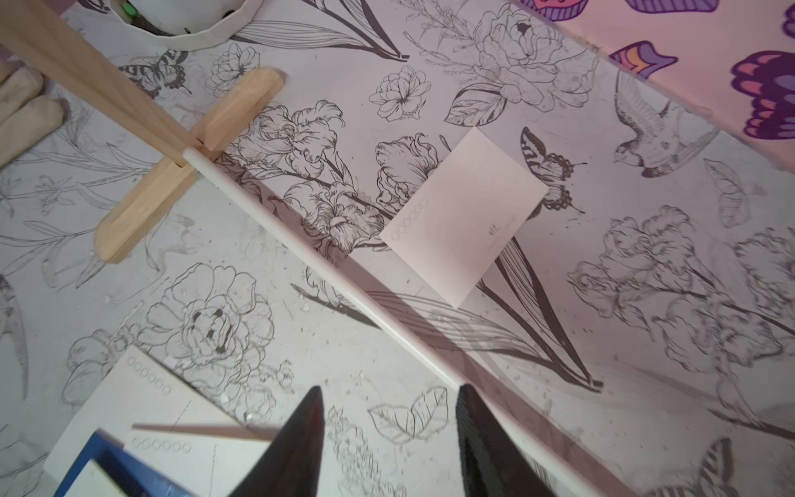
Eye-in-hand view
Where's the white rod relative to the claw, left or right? right
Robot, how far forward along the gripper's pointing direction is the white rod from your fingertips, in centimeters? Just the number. 5.0
